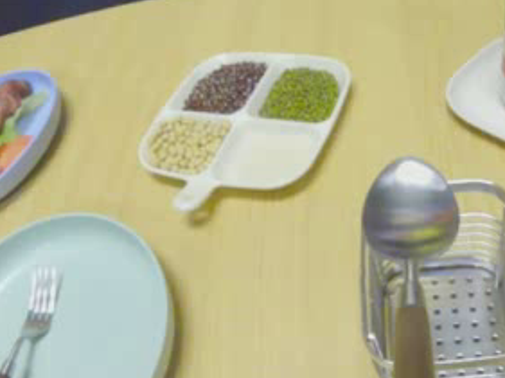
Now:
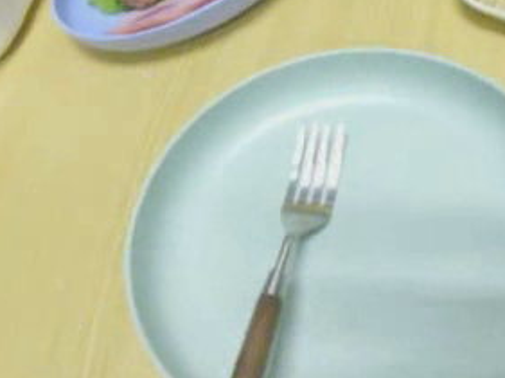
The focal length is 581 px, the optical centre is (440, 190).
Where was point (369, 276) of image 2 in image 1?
[63, 370]
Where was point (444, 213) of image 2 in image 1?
[106, 326]
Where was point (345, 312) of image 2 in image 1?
out of view
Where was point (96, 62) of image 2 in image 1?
out of view
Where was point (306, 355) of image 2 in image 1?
out of view
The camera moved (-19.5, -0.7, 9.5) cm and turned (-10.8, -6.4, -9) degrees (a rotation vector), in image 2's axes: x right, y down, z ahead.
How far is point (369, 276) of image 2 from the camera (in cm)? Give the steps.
Match in image 1: (63, 370)
Lens distortion: too large to triangulate
Estimated depth ≈ 25.5 cm
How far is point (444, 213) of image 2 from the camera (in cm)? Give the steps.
Match in image 1: (106, 326)
Lens distortion: too large to triangulate
Estimated depth ≈ 27.0 cm
